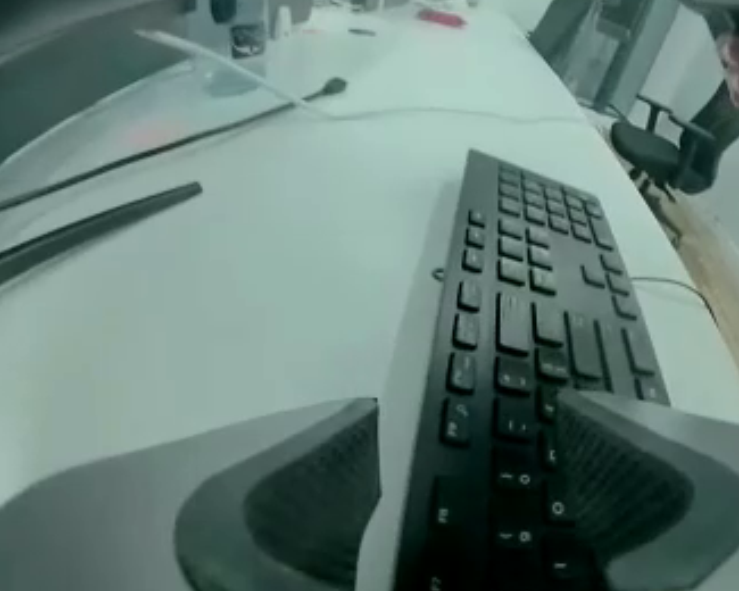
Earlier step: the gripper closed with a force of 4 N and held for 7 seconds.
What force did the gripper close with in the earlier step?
The gripper closed with a force of 4 N.
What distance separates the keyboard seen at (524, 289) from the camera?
17.0 cm
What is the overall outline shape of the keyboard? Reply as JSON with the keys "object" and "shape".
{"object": "keyboard", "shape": "rectangular"}
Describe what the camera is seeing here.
Two gripper fingers reach over a white desk, with a black computer keyboard beneath the one on the right. Cables and a few small items lie farther back on the desk. A dark chair stands on the floor beyond the desk's right side.
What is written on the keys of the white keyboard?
The keyboard is black, not white.
